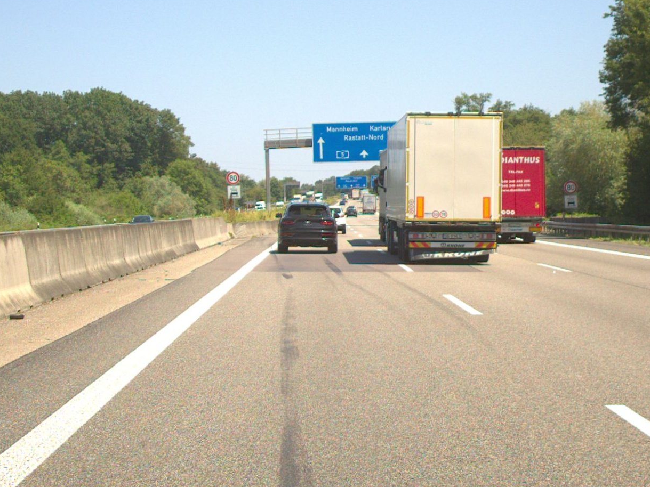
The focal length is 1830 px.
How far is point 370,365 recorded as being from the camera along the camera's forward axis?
56.7 feet

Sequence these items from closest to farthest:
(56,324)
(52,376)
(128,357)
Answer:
(52,376)
(128,357)
(56,324)

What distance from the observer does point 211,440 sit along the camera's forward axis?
11811mm

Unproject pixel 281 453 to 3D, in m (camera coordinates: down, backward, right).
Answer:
(1.29, -11.26, -0.27)

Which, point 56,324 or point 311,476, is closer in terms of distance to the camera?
point 311,476

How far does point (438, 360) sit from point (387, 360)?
507 millimetres

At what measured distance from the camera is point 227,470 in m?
10.5

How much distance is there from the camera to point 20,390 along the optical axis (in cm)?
1504

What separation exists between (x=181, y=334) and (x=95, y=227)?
14928mm

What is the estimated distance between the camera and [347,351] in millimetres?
19228

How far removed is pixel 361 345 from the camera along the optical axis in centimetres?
2009

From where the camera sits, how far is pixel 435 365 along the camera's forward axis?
17.6 meters

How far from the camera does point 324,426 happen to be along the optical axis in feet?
41.6

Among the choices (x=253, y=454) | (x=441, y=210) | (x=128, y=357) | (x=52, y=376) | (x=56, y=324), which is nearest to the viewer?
(x=253, y=454)

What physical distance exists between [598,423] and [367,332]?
9247 mm

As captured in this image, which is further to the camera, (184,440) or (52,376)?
(52,376)

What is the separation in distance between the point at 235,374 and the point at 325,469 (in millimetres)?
5862

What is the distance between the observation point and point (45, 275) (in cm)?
2912

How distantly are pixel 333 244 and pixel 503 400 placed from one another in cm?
4564

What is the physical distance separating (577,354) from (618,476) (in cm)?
850

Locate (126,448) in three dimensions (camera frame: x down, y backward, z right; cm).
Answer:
(127, -1142, -124)

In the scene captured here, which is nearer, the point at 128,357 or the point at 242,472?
the point at 242,472

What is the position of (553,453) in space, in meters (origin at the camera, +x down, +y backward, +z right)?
(1.28, -11.22, 1.40)
